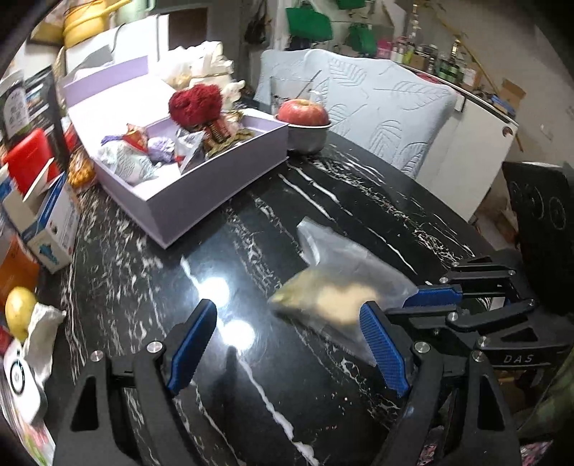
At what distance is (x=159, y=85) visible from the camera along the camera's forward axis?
1.097 feet

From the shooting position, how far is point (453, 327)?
0.088 m

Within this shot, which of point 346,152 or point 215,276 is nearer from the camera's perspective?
point 215,276

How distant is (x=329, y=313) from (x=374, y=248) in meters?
0.099

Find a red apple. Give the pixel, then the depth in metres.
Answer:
[303, 111], 0.275 metres

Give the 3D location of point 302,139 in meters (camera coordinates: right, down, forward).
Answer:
(0.026, -0.153, 0.302)

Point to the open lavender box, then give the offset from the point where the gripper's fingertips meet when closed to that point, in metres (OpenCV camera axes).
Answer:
(201, 201), offset (-0.086, -0.077, 0.080)

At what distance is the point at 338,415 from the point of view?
11.1 cm

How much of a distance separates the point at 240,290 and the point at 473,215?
72.92 inches

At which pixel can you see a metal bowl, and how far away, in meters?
(309,138), 0.300 meters

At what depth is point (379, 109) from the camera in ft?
1.405

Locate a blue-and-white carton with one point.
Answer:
(50, 222)

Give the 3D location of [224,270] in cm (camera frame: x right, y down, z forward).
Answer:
(-5.3, 2.4, 18.4)

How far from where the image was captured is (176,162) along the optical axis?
29.7 centimetres

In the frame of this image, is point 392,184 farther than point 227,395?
Yes

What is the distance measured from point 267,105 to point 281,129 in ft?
1.265

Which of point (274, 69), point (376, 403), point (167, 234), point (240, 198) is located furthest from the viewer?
point (274, 69)

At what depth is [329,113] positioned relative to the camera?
0.515 m

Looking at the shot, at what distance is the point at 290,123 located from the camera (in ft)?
0.941

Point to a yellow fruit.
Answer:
(18,312)

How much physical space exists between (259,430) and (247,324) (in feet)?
0.261

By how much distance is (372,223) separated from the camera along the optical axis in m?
0.237
